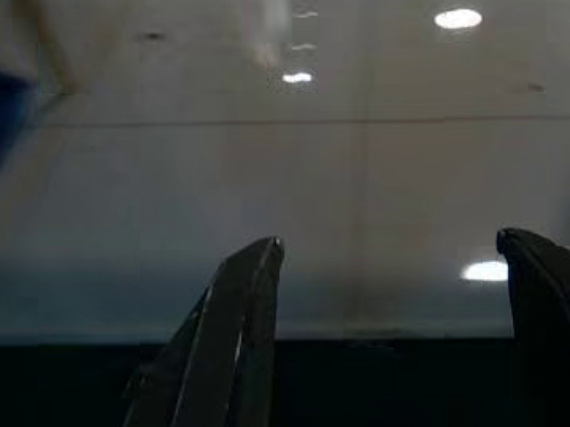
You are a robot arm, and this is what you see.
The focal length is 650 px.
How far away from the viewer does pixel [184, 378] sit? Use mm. 77
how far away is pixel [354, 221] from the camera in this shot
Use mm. 987
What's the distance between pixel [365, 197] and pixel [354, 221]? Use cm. 4.8
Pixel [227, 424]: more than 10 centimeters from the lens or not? No.
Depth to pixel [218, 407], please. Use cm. 7.3
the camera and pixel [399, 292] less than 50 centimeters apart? No.
